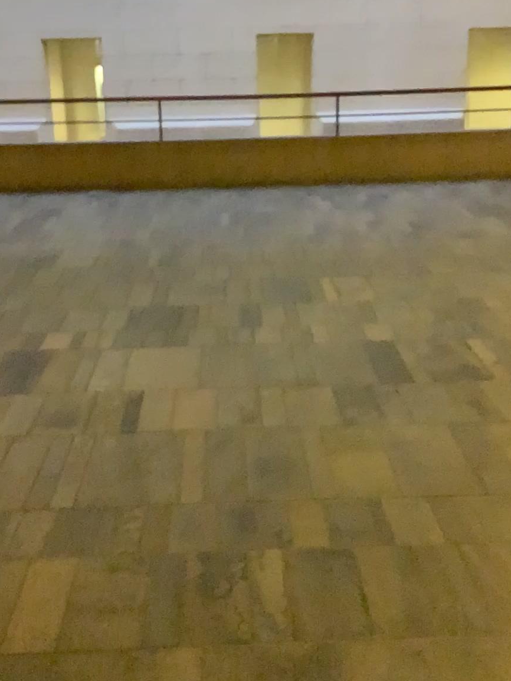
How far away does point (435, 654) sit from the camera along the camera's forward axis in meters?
2.42

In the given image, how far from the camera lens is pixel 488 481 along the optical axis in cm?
329

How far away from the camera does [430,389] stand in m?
4.09

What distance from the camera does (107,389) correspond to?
4.14 meters

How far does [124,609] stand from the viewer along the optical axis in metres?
2.62

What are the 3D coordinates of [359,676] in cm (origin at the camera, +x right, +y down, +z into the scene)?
(25, 81, 235)

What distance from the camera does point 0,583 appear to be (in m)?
2.74

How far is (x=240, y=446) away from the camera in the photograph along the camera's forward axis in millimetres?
3618

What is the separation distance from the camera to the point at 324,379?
4.21 metres

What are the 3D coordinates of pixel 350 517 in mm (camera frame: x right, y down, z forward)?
(307, 568, 3092)

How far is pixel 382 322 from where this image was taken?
4858 mm

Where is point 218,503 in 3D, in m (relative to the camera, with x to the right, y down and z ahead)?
(-0.12, 0.54, 3.19)
